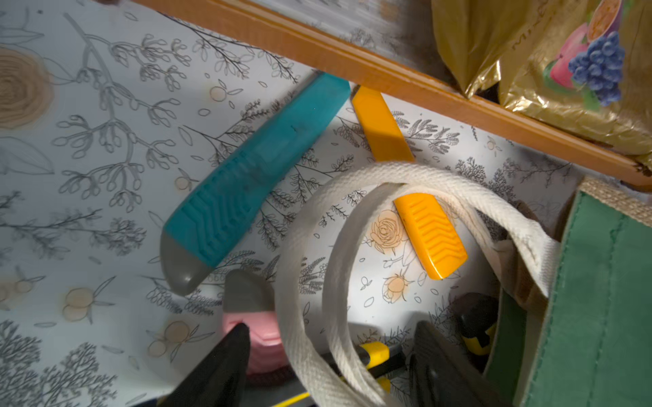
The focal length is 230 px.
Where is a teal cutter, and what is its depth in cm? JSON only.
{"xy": [209, 224], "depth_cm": 12.0}
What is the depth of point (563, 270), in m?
0.138
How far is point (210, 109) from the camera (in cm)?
13.8
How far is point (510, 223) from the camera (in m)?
0.130
